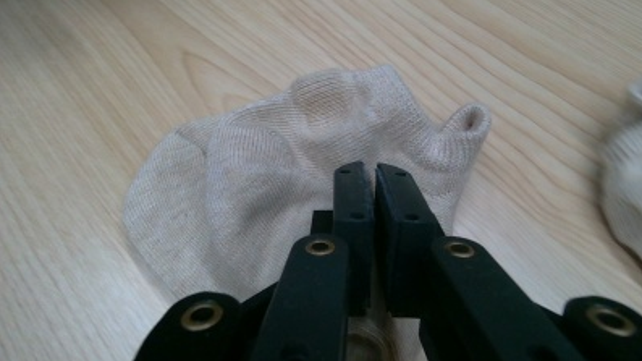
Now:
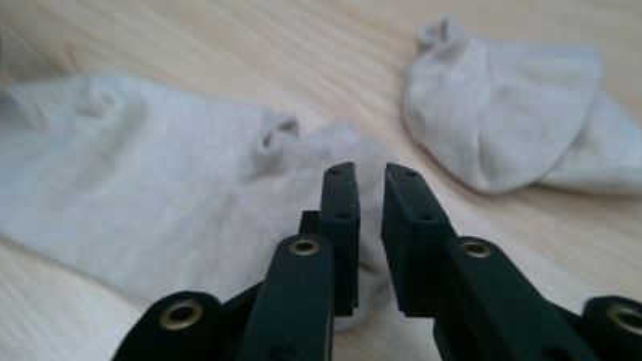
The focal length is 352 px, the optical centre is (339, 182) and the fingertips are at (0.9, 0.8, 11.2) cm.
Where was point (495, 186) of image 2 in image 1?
out of view
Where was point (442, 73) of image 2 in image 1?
out of view
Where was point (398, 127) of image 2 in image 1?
[593, 215]
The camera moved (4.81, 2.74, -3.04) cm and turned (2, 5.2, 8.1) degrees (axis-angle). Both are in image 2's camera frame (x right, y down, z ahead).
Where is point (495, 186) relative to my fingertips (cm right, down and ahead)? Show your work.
Match in image 1: out of view, so can't triangulate
Depth by eye: about 13.2 cm
Right of the camera = (x - centre x) * depth / focal length = (495 - 339) * 13.2 / 352 = 5.8 cm
Down from the camera = (y - centre y) * depth / focal length = (186 - 182) * 13.2 / 352 = 0.1 cm
Offset = (right, down, depth) - fingertips = (5.8, 0.1, 13.2) - (0.9, 0.8, 11.2) = (4.9, -0.7, 2.0) cm
Is that point where the fingertips would close? no
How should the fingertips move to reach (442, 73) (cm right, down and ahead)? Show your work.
Match in image 1: out of view, so can't triangulate
Depth by eye: about 14.9 cm
Right of the camera = (x - centre x) * depth / focal length = (442 - 339) * 14.9 / 352 = 4.4 cm
Down from the camera = (y - centre y) * depth / focal length = (73 - 182) * 14.9 / 352 = -4.6 cm
Offset = (right, down, depth) - fingertips = (4.4, -4.6, 14.9) - (0.9, 0.8, 11.2) = (3.5, -5.4, 3.7) cm
Is that point where the fingertips would close? no
